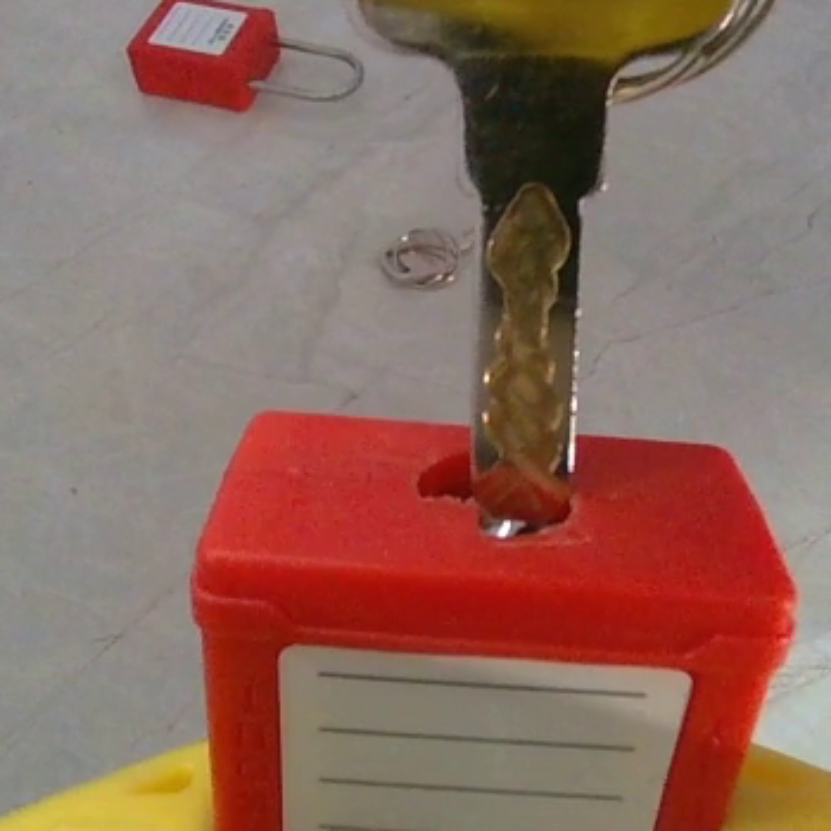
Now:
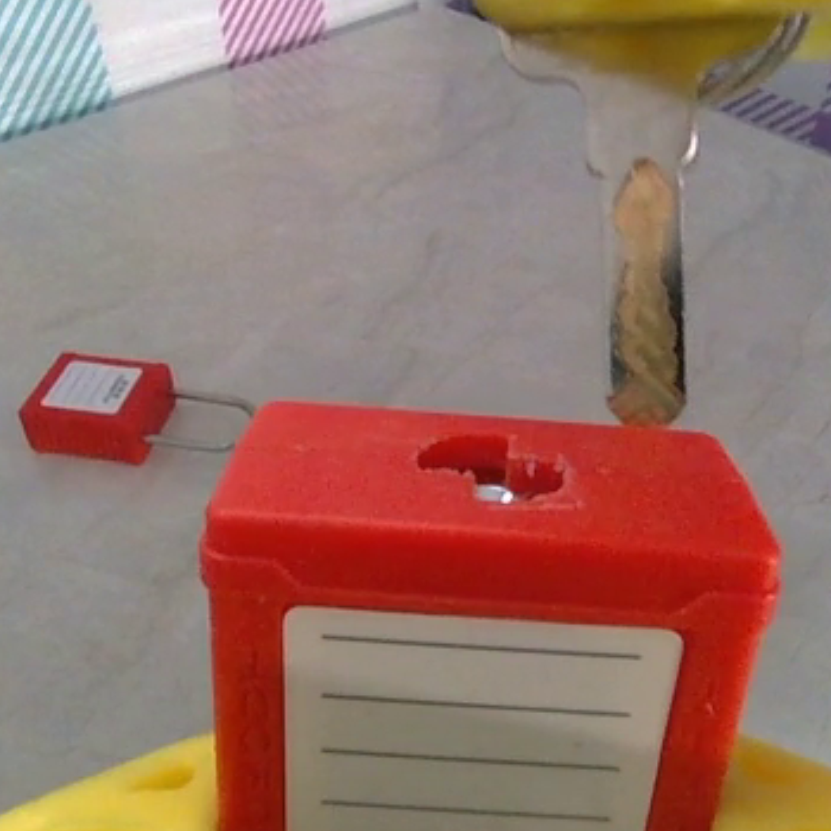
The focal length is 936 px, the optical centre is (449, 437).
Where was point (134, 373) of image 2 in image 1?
[239, 17]
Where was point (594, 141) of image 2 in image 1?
moved
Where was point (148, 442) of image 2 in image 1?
[253, 89]
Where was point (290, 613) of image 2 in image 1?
moved
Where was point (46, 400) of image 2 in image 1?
[153, 37]
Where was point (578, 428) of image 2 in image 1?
moved
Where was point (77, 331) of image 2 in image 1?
out of view
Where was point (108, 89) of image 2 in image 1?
out of view
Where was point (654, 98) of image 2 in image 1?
moved
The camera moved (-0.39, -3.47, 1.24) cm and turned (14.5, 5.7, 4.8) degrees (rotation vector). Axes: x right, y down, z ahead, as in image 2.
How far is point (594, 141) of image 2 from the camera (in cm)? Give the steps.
In image 1: it moved, so can't triangulate
Depth by eye ≈ 8.3 cm
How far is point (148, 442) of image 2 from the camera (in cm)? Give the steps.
In image 1: (253, 89)
Lens distortion: small
With the camera's turn undone = (253, 89) rotated by (-14.5, -5.7, -4.8) degrees = (149, 355)
Disparity in y = 355 - 442 = -87 px
Pixels from centre = 355 - 437 = -82 px
Depth = (focal length · move down - pixels from centre · move ahead) / disparity = (936 · (-3.47) - (-82) · 1.24) / (-87) = (-3247.92 - (-101.68)) / (-87) = -3146.24 / (-87) = 36.2 cm
